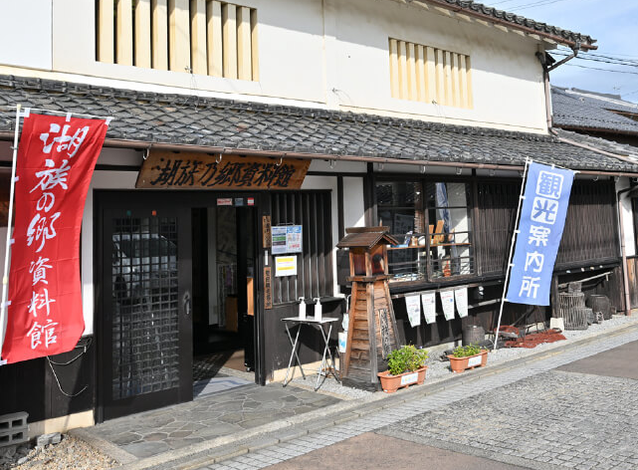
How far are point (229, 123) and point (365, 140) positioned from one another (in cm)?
247

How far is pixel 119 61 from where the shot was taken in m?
8.43

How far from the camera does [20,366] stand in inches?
277

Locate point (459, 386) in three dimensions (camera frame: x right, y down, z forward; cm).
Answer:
(235, 254, 932)

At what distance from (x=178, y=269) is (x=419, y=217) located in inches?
202

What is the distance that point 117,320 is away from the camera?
7999mm

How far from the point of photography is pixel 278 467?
20.5ft

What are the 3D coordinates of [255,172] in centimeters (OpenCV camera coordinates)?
(-98, -96, 863)

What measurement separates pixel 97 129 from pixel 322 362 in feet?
17.6

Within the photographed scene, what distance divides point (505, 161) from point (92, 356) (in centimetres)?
843

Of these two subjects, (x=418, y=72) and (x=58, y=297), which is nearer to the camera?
(x=58, y=297)

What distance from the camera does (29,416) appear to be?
710 centimetres

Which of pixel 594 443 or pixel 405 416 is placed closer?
pixel 594 443

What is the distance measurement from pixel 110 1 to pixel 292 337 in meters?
6.06

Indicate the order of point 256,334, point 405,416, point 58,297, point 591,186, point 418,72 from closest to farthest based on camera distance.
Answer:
point 58,297 < point 405,416 < point 256,334 < point 418,72 < point 591,186

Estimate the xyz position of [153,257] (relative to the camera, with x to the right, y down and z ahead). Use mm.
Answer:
(-2460, 334, 8390)

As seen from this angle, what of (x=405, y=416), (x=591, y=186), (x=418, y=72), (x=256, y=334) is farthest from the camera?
(x=591, y=186)

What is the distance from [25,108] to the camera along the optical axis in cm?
618

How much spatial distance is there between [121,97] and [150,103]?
420 millimetres

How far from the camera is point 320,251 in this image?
1026cm

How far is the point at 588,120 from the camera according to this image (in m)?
22.6

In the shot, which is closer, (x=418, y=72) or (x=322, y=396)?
(x=322, y=396)

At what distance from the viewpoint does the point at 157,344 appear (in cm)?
837
